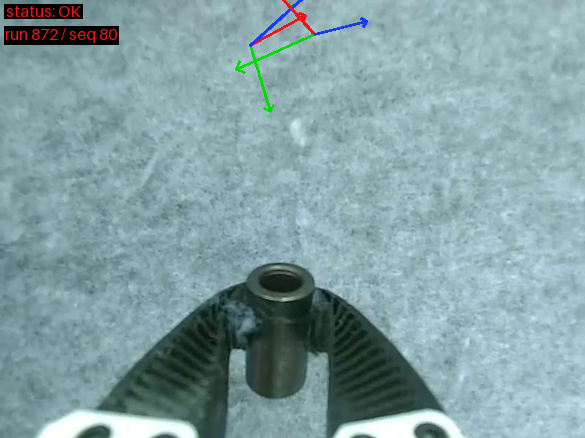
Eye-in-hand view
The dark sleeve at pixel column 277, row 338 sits 10.8 cm from the camera.
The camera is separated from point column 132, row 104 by 14.5 cm.
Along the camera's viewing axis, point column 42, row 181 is 14.9 cm out.
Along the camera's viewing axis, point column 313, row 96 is 14.2 cm out.
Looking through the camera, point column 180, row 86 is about 14.4 cm away.
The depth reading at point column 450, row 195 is 14.3 cm.
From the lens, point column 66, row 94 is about 14.6 cm away.
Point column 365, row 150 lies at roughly 14.3 cm from the camera.
